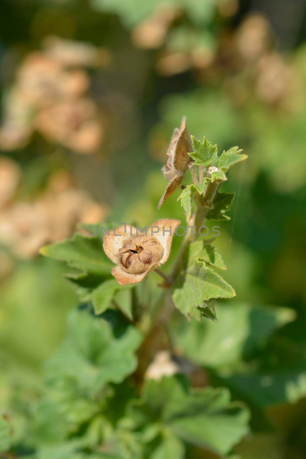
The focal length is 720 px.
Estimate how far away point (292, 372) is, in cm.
24.2
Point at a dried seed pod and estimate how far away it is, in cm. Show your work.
Pixel: (176, 159)
Opposite edges: (159, 207), (185, 116)
Apparent size = √((185 − 159)² + (207 − 116)²) = 95 px
Real size ≈ 2.3 cm
Distance = focal length × real size / apparent size = 720 × 2.3 / 95 = 17.4 cm
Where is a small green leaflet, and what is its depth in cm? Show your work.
Pixel: (230, 334)
Opposite edges: (180, 347), (295, 314)
Apparent size = √((295 − 180)² + (347 − 314)²) = 120 px
Real size ≈ 4.1 cm
Distance = focal length × real size / apparent size = 720 × 4.1 / 120 = 24.6 cm
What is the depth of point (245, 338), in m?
0.240
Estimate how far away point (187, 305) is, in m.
0.176
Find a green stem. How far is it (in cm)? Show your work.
Pixel: (204, 204)
Opposite edges: (193, 237), (216, 180)
Apparent size = √((216 − 193)² + (237 − 180)²) = 61 px
Real size ≈ 1.5 cm
Distance = focal length × real size / apparent size = 720 × 1.5 / 61 = 17.7 cm
